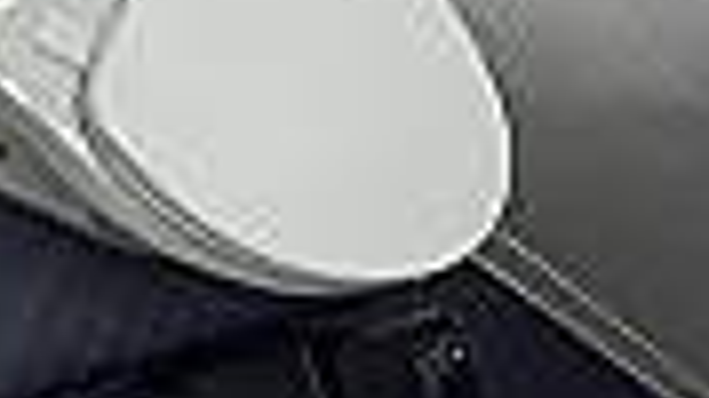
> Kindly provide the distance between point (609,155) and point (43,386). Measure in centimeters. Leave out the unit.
76.4
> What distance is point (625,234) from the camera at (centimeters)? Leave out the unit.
101.9
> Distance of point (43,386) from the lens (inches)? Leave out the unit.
34.7
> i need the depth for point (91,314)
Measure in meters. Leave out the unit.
0.940
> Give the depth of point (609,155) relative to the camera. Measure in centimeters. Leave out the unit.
88.5
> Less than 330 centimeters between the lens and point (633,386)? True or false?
True.
